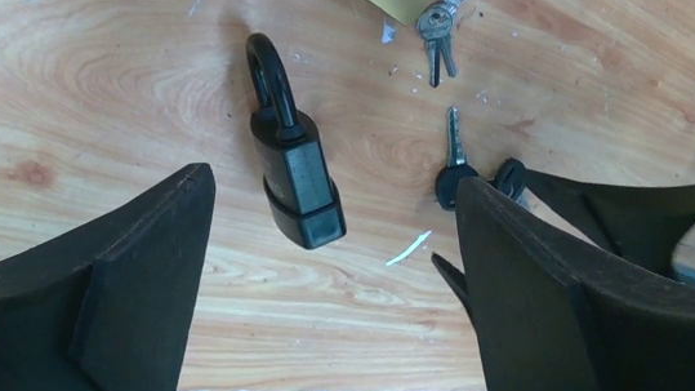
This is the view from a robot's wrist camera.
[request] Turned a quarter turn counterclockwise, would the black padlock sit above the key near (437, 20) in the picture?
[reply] no
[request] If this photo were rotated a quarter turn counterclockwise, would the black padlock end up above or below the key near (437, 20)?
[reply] below
